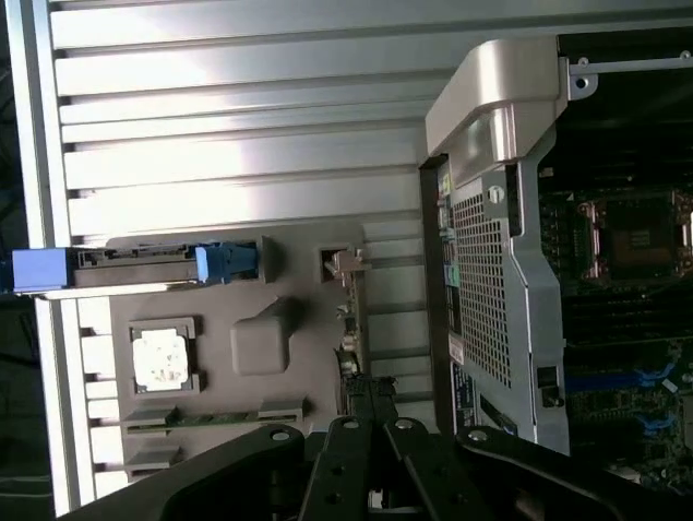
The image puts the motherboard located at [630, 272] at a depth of 35.3 cm.
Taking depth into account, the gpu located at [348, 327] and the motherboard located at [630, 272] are 24.2 cm apart.
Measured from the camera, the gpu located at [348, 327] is 29.8 cm away.
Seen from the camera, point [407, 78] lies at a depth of 36.3 cm.
